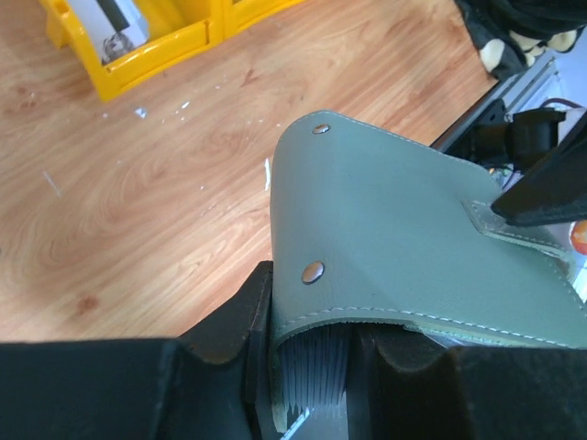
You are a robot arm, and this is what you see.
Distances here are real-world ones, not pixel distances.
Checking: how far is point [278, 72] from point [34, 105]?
About 22.6 centimetres.
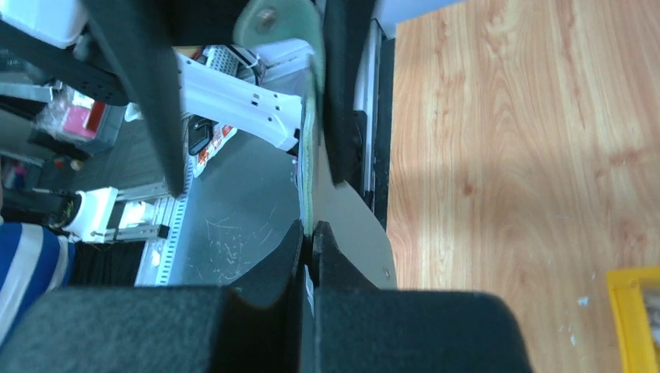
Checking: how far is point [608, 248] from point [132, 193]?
About 98.3 centimetres.
